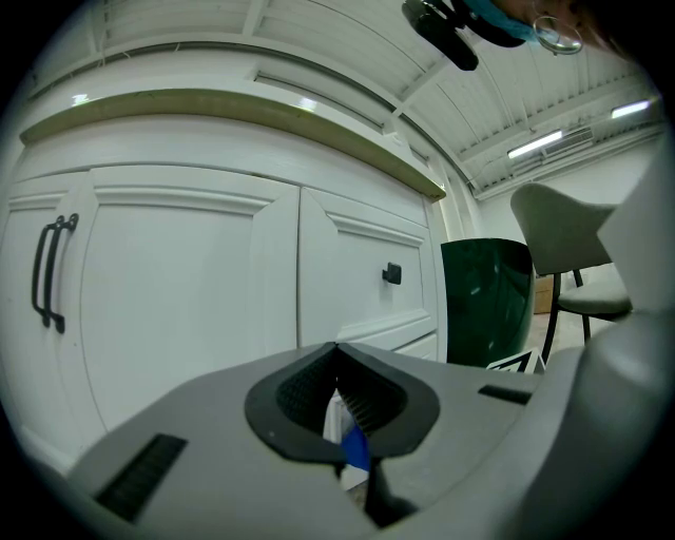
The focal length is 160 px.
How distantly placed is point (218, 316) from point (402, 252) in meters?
0.276

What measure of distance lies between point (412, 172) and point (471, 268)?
46.3cm

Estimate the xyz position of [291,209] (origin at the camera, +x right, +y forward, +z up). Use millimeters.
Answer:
(-48, 171, 65)

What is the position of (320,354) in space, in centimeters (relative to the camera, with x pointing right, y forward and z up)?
(-0.9, 8.9, -5.3)

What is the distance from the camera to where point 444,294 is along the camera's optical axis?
31.9 centimetres

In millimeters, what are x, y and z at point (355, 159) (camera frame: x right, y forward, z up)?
(37, 243, 184)

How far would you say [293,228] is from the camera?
16.9 cm

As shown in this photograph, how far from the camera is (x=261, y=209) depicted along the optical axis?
0.509 feet

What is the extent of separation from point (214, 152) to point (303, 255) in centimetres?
16.3

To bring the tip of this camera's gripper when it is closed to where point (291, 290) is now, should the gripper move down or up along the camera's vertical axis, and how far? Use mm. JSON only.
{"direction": "up", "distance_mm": 29}

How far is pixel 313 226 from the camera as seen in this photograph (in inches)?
7.11

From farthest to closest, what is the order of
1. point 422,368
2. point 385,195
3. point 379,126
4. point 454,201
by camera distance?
point 454,201 → point 379,126 → point 385,195 → point 422,368

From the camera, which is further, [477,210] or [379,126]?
[477,210]

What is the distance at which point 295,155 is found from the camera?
18.5 centimetres

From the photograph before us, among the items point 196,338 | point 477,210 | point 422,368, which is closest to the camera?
point 422,368

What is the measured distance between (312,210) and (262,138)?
12.3 centimetres

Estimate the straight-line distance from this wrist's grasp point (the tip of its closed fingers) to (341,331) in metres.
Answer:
0.074

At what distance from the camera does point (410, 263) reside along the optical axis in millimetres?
275

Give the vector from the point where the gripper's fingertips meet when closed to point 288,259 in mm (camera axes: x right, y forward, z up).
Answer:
(-56, 52, 60)

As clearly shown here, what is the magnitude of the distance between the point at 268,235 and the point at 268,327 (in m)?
0.092

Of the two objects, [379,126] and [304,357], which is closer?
[304,357]

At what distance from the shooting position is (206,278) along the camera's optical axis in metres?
0.123

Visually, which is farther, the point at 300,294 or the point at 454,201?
the point at 454,201

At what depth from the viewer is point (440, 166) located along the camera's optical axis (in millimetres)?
2015

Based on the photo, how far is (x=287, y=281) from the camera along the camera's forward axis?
0.518ft

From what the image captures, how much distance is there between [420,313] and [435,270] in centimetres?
10.9

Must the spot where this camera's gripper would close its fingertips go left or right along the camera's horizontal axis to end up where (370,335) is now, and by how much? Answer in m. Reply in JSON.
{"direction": "right", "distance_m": 0.040}
